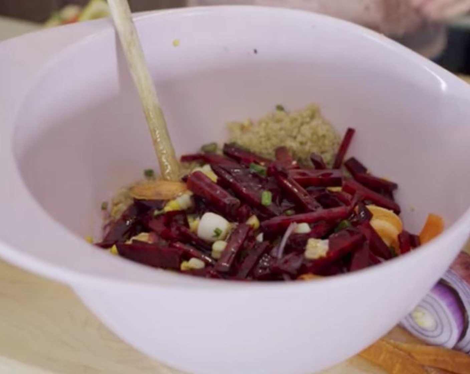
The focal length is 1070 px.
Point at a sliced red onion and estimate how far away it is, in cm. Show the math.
Pixel: (437, 318)
Opposite edges: (423, 340), (454, 291)
Apparent size = sqrt((454 - 423)^2 + (340 - 291)^2) = 58 px
Real size: about 3.6 cm
Depth = focal length * real size / apparent size = 1070 * 3.6 / 58 = 66.4 cm
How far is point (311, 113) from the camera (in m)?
0.773
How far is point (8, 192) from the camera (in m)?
0.574
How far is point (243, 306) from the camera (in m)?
0.525
